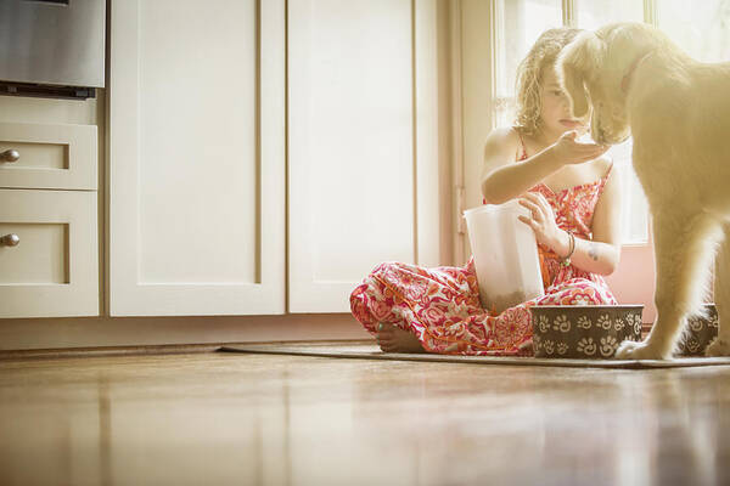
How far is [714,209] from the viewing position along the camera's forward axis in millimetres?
1276

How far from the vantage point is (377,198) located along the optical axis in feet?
8.59

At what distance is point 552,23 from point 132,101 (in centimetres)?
117

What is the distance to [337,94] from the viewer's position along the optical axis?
102 inches

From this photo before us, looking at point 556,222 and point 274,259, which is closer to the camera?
point 556,222

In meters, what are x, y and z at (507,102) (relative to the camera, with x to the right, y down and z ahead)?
(0.43, -0.42, 2.63)

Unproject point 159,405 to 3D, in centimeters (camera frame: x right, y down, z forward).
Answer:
(-22, 18, 95)

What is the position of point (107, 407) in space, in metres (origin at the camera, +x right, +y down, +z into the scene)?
(-0.28, 0.18, 0.95)

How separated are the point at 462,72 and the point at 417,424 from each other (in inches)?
84.1

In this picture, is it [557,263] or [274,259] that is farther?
[274,259]

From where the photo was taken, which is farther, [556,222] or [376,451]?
[556,222]

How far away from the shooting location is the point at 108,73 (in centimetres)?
229

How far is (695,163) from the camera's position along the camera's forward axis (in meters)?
1.27

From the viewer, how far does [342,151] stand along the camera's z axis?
2576 millimetres

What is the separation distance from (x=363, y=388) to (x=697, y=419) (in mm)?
461

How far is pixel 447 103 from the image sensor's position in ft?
9.08

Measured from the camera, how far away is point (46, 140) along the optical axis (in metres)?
2.14

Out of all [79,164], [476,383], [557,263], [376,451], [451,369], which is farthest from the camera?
[79,164]

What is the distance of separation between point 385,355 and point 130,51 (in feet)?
3.72

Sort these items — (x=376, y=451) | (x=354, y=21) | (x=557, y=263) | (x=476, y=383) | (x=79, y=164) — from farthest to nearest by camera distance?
(x=354, y=21), (x=79, y=164), (x=557, y=263), (x=476, y=383), (x=376, y=451)

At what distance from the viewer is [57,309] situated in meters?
2.16

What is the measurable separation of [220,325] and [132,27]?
84 centimetres

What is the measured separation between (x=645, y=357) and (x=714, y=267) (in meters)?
0.27
